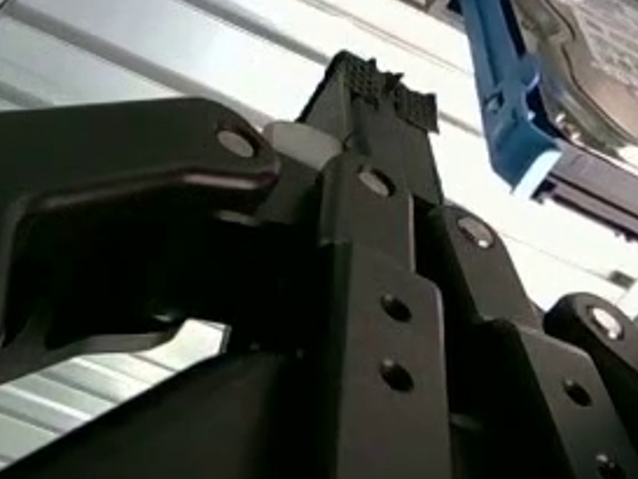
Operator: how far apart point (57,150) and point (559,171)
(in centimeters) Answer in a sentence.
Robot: The distance of point (57,150) from point (559,171) is about 15.9 cm.
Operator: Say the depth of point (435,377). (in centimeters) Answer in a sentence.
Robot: The distance from the camera to point (435,377) is 8.8 cm.
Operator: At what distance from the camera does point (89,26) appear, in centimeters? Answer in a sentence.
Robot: In this image, the depth of point (89,26) is roughly 37.7 cm.
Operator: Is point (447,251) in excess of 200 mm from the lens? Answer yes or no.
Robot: no
